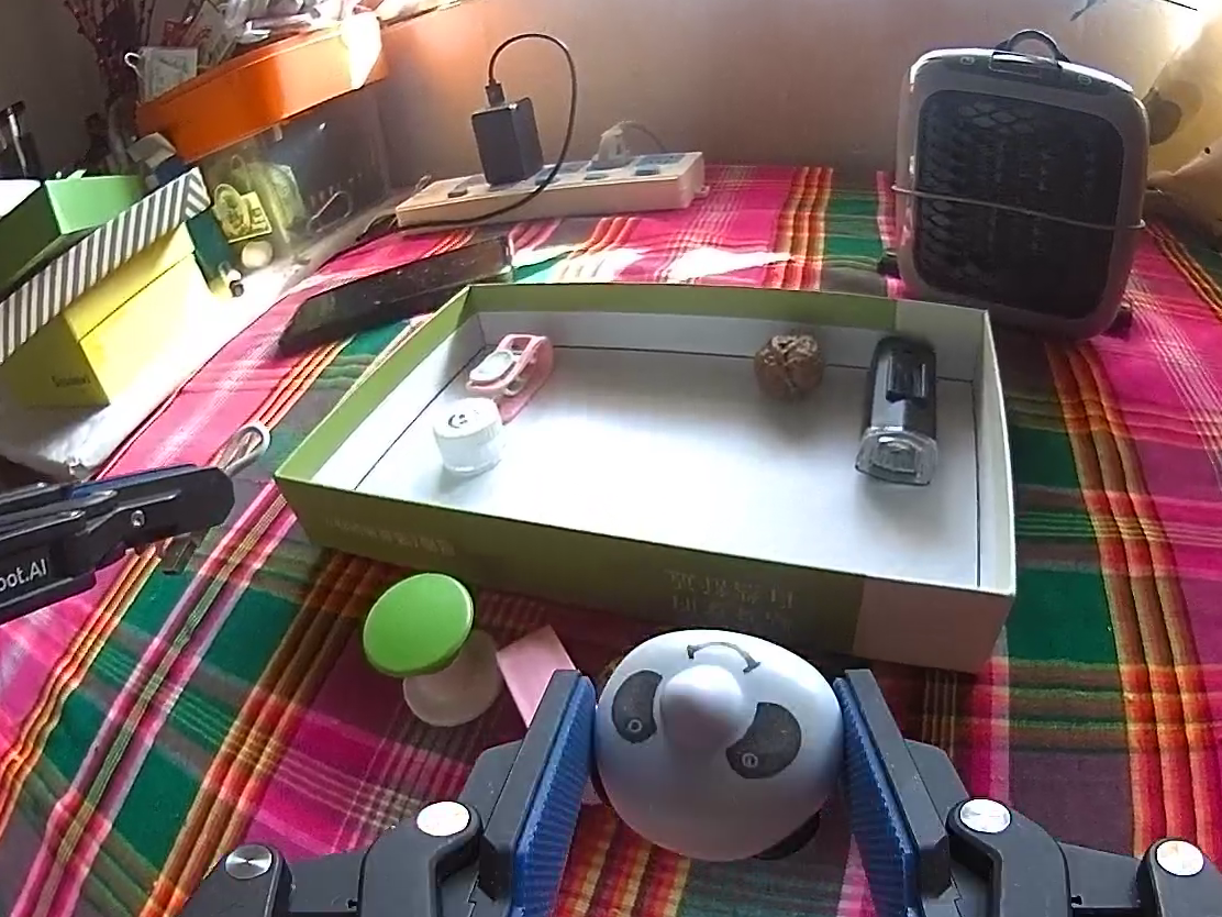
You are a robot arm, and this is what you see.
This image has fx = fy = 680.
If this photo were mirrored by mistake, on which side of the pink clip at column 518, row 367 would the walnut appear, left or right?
left
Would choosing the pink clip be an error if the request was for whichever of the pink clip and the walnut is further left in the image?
no
